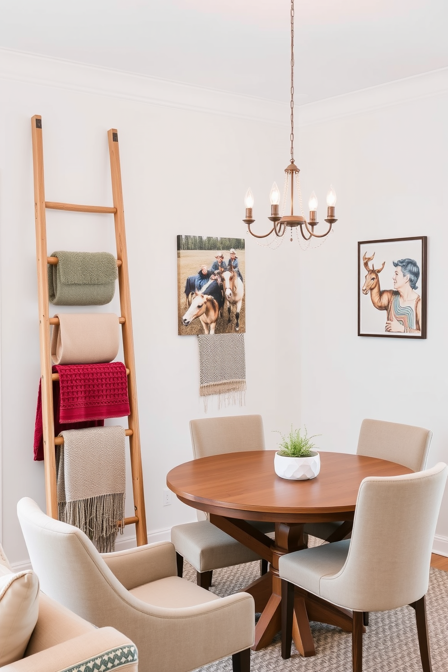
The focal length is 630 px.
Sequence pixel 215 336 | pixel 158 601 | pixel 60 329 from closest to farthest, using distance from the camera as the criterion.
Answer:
1. pixel 158 601
2. pixel 60 329
3. pixel 215 336

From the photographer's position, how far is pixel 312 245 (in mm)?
4438

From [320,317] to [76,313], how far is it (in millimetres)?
1752

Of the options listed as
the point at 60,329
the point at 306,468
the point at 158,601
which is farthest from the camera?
the point at 60,329

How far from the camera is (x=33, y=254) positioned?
133 inches

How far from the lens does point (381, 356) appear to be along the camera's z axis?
403 cm

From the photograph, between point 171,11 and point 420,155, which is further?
point 420,155

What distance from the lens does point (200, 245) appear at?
4.00 metres

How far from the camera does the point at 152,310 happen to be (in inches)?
151

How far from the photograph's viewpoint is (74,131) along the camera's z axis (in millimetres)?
3500

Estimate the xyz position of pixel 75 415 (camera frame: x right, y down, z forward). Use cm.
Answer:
(-76, 41, 325)

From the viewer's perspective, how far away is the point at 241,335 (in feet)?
13.8

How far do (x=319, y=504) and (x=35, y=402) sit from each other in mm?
1751

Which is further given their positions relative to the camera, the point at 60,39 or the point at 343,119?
the point at 343,119

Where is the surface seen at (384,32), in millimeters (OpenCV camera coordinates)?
(777, -1467, 3070)

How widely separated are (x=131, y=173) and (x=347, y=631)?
8.75 ft

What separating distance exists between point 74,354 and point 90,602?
1.72m

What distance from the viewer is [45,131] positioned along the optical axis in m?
3.39

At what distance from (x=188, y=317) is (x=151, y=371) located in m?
0.41

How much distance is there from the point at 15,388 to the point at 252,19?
2170 mm

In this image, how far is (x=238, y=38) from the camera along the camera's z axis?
314 centimetres

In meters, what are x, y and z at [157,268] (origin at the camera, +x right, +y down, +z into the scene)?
(-0.40, -0.41, 3.85)
